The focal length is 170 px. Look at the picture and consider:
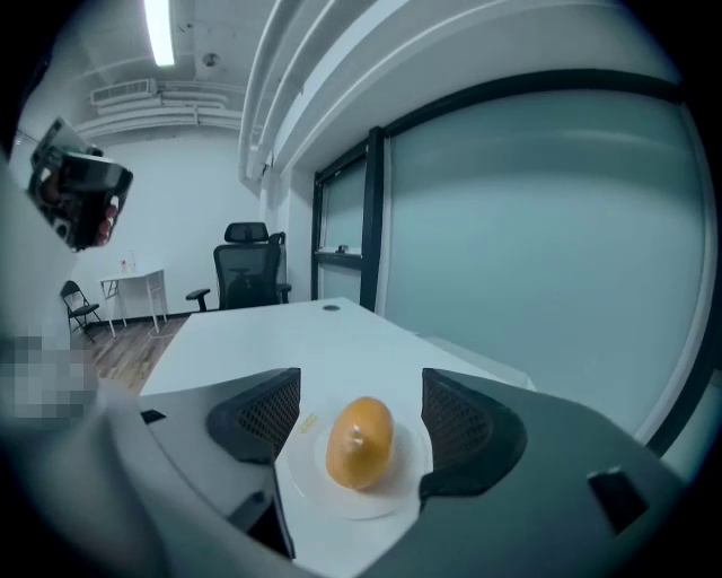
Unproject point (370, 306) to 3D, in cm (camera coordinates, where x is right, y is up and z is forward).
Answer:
(6.8, -13.9, 113.5)

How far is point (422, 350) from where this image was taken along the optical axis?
0.38 meters

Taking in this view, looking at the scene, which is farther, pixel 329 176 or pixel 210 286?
pixel 210 286

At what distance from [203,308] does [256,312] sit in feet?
2.10

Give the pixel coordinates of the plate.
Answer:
(337, 499)

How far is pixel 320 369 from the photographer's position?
307mm

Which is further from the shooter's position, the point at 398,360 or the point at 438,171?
the point at 438,171

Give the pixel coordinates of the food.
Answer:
[359,441]

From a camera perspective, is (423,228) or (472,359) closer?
(472,359)

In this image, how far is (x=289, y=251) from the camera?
65.08 inches

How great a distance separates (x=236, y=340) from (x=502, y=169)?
3.572 feet

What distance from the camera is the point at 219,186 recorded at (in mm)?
1721

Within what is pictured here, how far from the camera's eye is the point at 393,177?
0.95 meters

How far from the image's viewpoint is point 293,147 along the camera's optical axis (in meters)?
1.34

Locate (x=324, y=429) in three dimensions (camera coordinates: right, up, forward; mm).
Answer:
(-48, -189, 183)

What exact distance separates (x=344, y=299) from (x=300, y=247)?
3.927 ft

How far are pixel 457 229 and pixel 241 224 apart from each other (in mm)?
1496

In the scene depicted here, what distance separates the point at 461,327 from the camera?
0.72 meters

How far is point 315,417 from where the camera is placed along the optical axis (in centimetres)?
20.2
